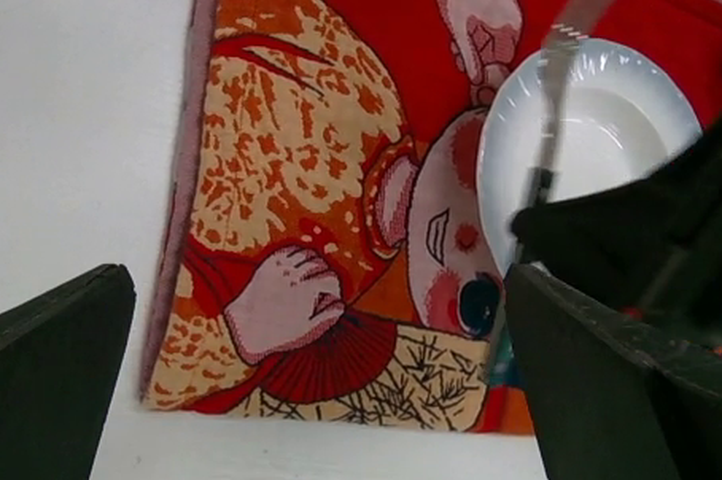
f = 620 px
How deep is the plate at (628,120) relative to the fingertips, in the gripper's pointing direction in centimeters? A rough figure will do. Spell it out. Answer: twenty-five centimetres
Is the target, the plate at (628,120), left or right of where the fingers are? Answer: right
